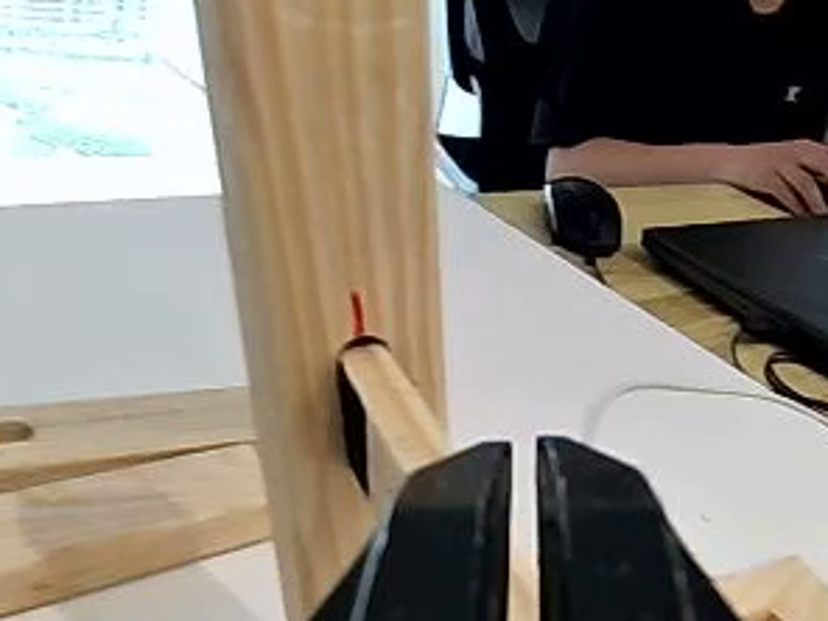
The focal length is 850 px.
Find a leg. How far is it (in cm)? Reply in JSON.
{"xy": [289, 107], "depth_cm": 13.7}
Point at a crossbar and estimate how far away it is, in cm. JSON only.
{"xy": [384, 415], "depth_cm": 13.7}
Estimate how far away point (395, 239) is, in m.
0.157
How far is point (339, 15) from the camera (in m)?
0.139
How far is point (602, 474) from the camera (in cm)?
8.7
